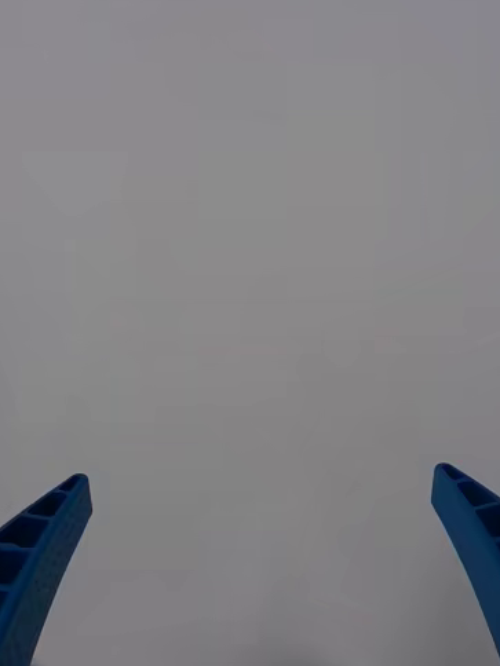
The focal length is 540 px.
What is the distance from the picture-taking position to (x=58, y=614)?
1.559ft

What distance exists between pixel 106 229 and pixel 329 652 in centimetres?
26.2

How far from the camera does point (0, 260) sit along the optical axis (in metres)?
0.369

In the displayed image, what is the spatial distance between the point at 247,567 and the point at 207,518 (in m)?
0.036

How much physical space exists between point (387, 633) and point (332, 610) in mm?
30

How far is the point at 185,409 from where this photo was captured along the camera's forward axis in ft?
0.998

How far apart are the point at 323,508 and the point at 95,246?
0.626ft

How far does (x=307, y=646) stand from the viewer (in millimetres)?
297

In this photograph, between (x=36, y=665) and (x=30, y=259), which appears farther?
(x=36, y=665)

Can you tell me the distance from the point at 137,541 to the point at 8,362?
15.9cm

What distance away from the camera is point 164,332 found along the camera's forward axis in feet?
0.987

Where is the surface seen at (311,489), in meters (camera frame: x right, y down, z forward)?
(0.031, 0.077, 0.267)

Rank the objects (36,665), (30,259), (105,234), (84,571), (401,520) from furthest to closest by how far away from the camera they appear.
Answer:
1. (36,665)
2. (84,571)
3. (30,259)
4. (105,234)
5. (401,520)

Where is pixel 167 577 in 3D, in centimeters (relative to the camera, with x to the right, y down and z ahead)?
(-5.5, 16.2, 35.9)

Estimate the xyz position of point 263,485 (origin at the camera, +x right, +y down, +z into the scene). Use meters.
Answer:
(0.007, 0.080, 0.284)

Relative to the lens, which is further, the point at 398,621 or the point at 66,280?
the point at 66,280

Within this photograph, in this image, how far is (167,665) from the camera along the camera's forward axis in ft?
1.297

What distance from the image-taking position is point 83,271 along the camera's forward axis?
0.325 m

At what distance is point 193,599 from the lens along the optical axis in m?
0.349

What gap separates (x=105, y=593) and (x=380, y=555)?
25.8 centimetres

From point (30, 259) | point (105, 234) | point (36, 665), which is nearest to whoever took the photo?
point (105, 234)

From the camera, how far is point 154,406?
0.318 m

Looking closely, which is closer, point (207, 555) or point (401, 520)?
point (401, 520)
